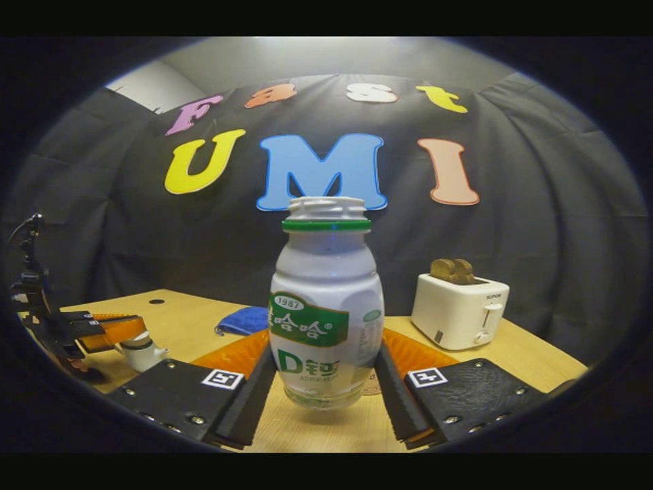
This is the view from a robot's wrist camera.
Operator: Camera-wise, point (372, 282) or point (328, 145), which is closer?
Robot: point (372, 282)
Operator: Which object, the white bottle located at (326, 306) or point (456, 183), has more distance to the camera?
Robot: point (456, 183)
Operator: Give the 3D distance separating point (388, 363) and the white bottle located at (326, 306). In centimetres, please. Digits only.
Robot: 5.4
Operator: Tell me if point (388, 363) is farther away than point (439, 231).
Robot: no
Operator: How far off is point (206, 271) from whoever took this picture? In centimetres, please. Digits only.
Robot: 58.4
